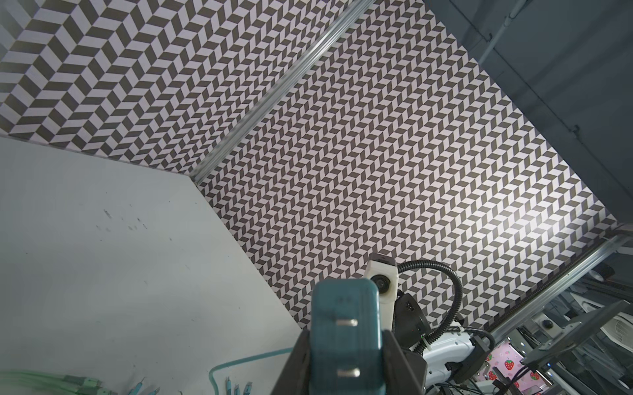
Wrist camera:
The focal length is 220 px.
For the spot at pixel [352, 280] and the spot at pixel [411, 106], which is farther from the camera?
the spot at pixel [411, 106]
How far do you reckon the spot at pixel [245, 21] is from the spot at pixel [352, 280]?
~68.5 cm
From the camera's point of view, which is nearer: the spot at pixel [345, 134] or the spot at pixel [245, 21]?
the spot at pixel [245, 21]
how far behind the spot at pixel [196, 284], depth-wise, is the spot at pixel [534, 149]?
~19.4 cm
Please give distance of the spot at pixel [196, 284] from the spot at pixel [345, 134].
~59.5 cm
